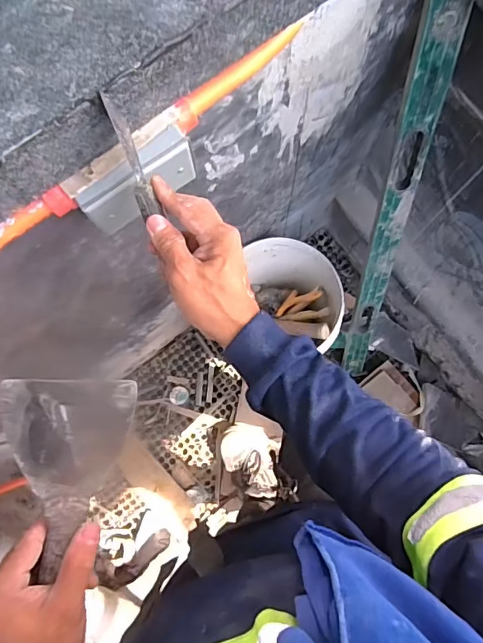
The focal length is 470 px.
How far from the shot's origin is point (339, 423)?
0.354 metres

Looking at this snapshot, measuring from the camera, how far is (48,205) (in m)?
0.441

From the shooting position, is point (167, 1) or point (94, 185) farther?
point (94, 185)

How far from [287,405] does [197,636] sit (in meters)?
0.167

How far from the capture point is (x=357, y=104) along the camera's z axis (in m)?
0.776

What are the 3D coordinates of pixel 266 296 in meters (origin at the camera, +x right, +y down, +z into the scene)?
(0.068, -0.064, 1.236)

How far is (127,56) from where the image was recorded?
37.3 centimetres

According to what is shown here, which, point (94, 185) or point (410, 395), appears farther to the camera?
point (410, 395)

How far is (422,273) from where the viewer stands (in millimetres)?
1163

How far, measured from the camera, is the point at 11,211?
1.407 feet

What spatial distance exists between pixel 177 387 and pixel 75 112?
1084 mm

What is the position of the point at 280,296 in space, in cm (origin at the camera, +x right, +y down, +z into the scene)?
(10.4, -6.6, 122.6)

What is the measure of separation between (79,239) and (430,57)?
0.524 meters

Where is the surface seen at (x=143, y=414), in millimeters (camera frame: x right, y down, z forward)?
(-283, 271, 1374)

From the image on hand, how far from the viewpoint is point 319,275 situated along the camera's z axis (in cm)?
110.4

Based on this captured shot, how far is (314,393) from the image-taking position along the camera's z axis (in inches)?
14.15

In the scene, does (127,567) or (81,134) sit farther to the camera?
(127,567)

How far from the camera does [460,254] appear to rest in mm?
998

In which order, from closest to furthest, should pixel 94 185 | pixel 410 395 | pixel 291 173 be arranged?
1. pixel 94 185
2. pixel 291 173
3. pixel 410 395

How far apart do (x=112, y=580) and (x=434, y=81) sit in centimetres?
136.7

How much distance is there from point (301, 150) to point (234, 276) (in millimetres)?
493

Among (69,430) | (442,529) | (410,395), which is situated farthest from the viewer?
(410,395)

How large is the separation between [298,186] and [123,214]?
546 mm
